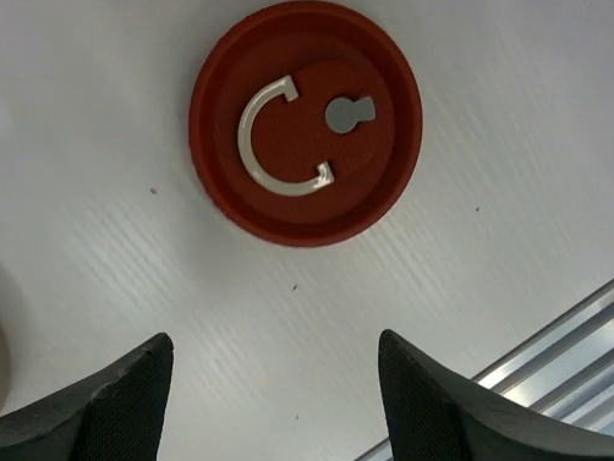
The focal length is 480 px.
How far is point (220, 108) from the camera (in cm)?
22.5
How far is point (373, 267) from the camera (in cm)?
27.3
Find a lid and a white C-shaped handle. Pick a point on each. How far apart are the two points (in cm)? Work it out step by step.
Lid: at (306, 105), depth ≈ 22.8 cm
White C-shaped handle: at (284, 87), depth ≈ 22.4 cm
Difference across the image ≈ 1.3 cm
Depth difference = 22.8 - 22.4 = 0.4 cm
Total distance = √(difference across the image² + depth difference²) = √(1.3² + 0.4²) = 1.4 cm
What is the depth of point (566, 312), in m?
0.298
